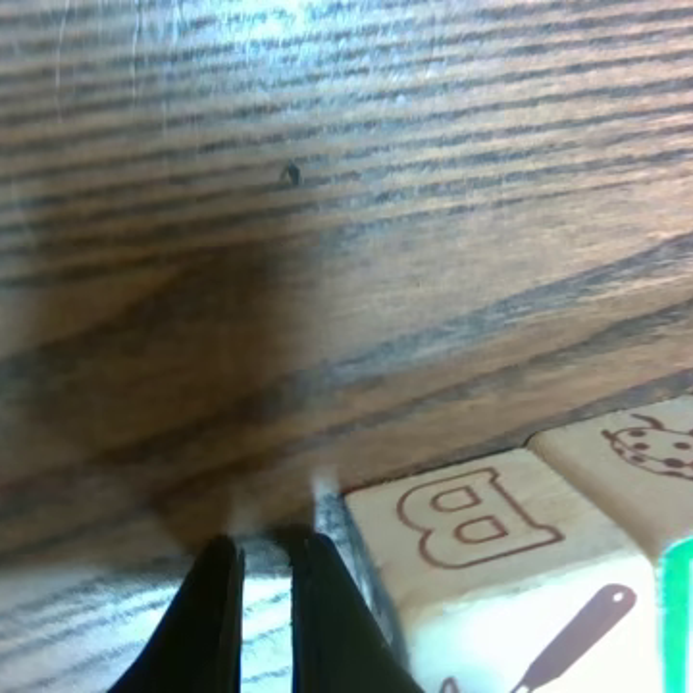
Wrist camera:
**Question:** For a straight-on approach to the animal block located at (672, 453), what lateral and vertical repositioning does the gripper need first?
**Answer:** Needs 2.3in right and 0.8in up to point at the animal block located at (672, 453).

